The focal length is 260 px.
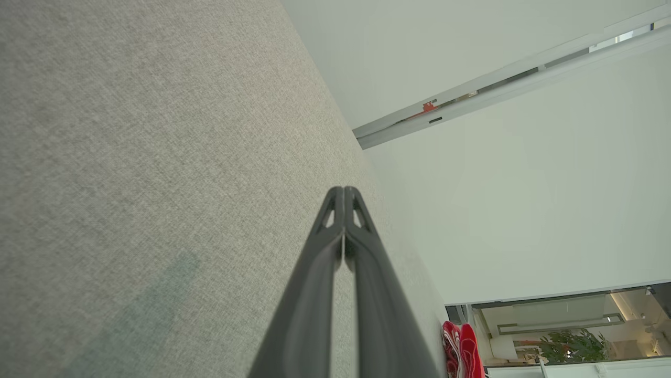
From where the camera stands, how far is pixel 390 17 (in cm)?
55.7

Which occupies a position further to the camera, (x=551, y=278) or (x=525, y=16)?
(x=551, y=278)

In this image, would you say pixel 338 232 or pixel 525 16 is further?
pixel 525 16

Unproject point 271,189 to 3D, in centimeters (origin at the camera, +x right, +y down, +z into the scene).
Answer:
(-5.2, 0.8, 20.8)

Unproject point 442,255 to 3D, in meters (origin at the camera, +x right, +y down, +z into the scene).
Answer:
(0.431, 0.305, 1.023)

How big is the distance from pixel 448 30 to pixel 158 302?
0.672 metres

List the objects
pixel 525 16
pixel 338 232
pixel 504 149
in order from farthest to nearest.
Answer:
1. pixel 504 149
2. pixel 525 16
3. pixel 338 232

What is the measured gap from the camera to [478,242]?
94.7cm

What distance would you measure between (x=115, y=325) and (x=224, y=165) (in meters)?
0.103

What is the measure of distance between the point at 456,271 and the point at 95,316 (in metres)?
1.195

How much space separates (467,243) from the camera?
960 mm

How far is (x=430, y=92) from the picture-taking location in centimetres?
64.3

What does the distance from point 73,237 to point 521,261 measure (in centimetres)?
124.3

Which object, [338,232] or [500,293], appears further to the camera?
[500,293]

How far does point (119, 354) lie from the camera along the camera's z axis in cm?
10.7

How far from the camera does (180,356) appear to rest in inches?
4.96

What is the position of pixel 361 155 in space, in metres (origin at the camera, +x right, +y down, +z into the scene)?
(0.044, -0.042, 0.427)

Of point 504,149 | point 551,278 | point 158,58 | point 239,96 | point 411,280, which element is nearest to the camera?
point 158,58

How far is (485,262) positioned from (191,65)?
1.164 m

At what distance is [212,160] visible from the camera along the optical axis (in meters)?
0.169

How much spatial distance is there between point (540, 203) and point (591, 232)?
241 mm

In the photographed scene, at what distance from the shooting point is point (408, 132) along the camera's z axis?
72.4cm

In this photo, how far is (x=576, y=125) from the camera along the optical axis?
0.628 meters
